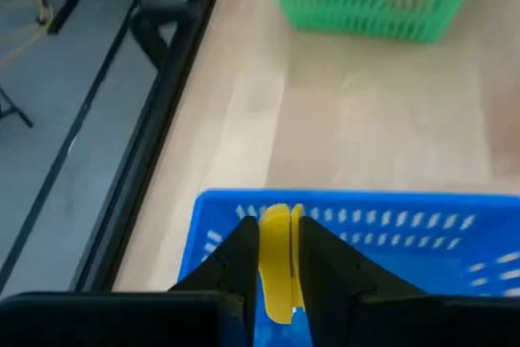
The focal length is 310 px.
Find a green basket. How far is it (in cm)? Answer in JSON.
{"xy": [403, 19], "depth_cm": 23.0}
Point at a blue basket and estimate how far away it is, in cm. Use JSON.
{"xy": [461, 242], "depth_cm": 15.8}
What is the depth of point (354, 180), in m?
0.208
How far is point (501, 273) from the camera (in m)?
0.136
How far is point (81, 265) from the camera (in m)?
0.222
